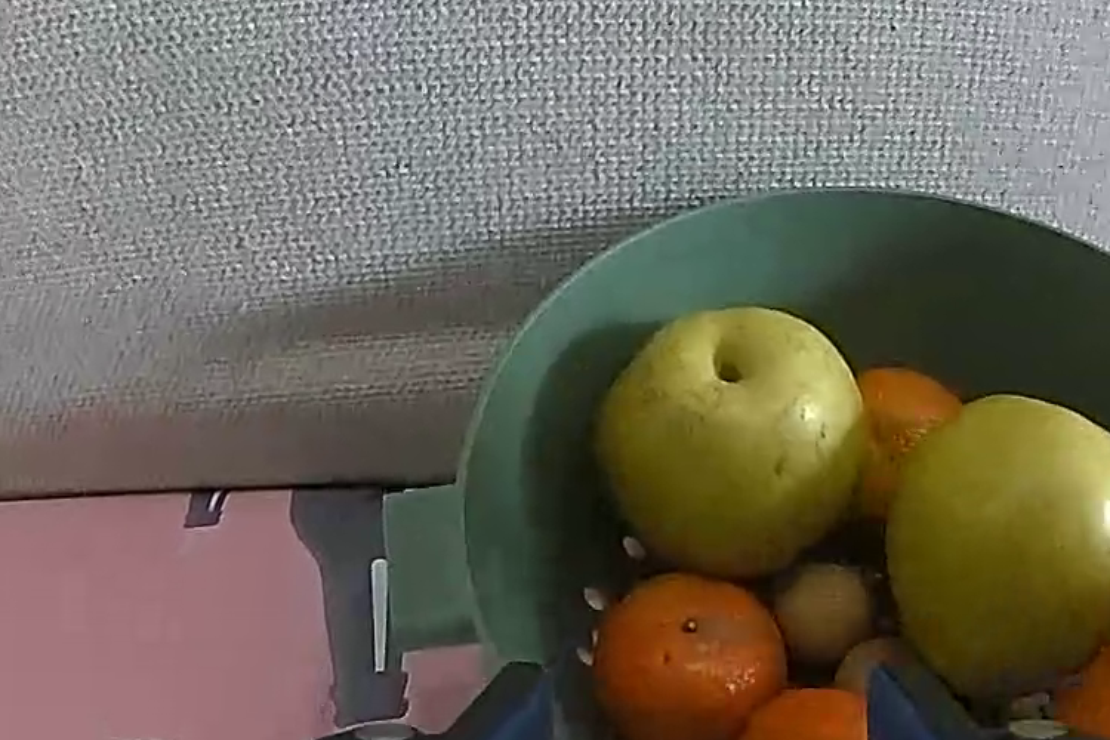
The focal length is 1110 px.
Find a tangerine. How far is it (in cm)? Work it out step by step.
Location: (688, 653)
Endpoints: (619, 735), (746, 590)
Span in pixels = √((746 - 619)² + (735 - 590)²) = 193 px
Physical span ≈ 4.3 cm
Depth = focal length · physical span / span in pixels = 1110 · 4.3 / 193 = 24.7 cm
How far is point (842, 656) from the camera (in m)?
0.25
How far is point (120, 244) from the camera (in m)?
0.26
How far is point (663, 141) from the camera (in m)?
0.28
